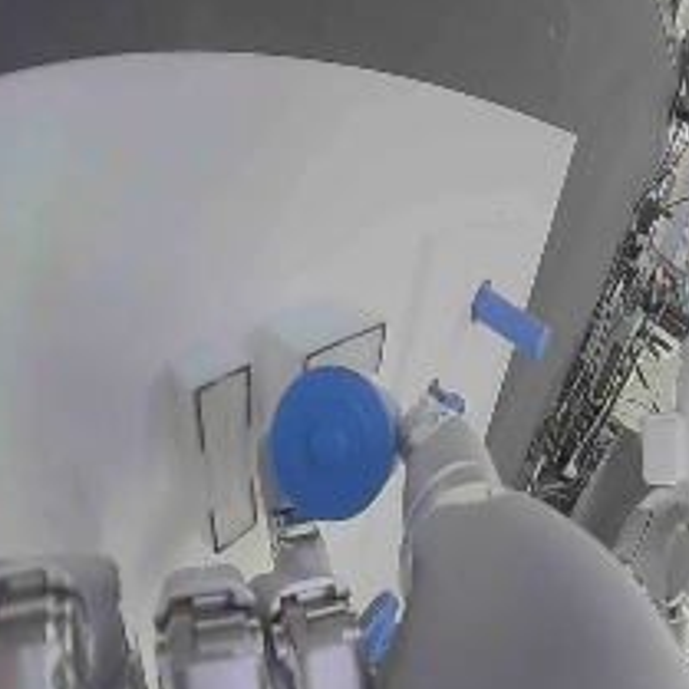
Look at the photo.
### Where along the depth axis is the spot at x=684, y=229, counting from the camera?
roughly 77.7cm

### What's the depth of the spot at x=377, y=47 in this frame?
roughly 14.0cm

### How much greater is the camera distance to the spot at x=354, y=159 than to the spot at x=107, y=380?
roughly 3.9cm

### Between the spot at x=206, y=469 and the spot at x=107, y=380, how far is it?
roughly 3.7cm

